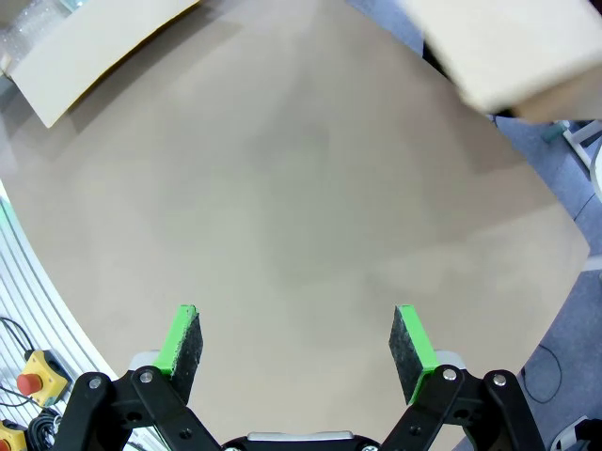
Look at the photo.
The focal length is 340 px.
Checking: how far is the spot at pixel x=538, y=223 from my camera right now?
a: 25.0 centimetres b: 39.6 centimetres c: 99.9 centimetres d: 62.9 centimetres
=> b
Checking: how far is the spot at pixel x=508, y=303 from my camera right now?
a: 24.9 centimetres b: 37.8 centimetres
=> b
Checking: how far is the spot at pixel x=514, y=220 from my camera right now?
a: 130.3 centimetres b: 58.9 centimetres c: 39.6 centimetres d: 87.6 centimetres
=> c
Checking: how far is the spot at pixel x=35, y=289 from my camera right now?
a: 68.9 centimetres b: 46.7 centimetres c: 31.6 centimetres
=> b
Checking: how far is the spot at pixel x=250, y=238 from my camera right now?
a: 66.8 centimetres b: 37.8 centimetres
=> b
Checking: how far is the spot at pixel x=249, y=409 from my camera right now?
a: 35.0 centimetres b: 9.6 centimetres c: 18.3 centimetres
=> a
